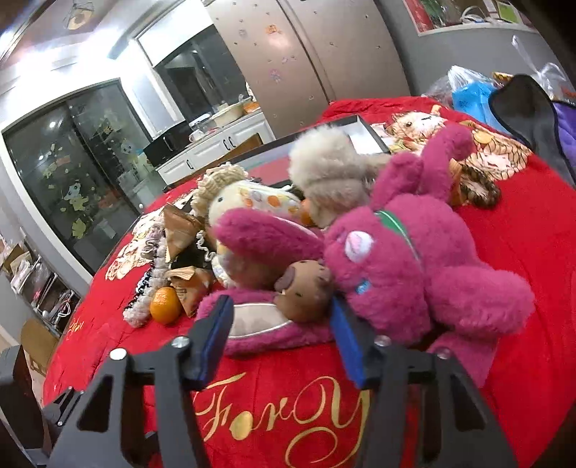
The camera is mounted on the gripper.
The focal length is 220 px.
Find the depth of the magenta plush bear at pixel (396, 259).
About 8.9 centimetres.
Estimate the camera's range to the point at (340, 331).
About 9.4 centimetres from the camera.
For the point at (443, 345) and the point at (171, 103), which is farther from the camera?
I think the point at (171, 103).
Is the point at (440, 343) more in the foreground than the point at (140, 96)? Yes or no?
Yes
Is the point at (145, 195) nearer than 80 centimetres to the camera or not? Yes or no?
No
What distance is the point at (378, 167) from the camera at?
Estimated at 14.6 centimetres.
